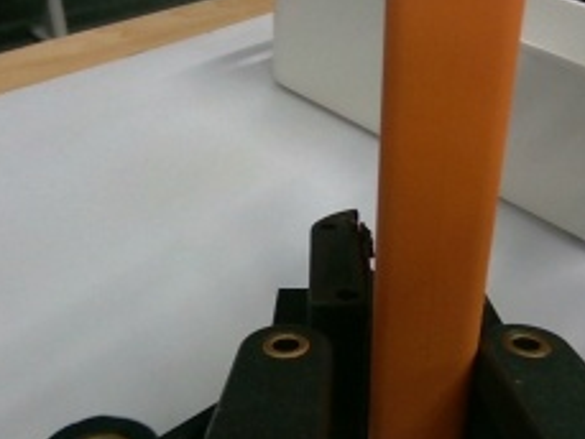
The range from the camera to the spot at [14, 16] is 1.899 metres.
Between the spot at [356, 6] and the spot at [164, 419], the object deeper in the scene is the spot at [356, 6].
The distance between the lens and the spot at [42, 256] is 0.262 metres.
From the viewpoint of this photo, the spot at [473, 251] is 0.065 metres away.
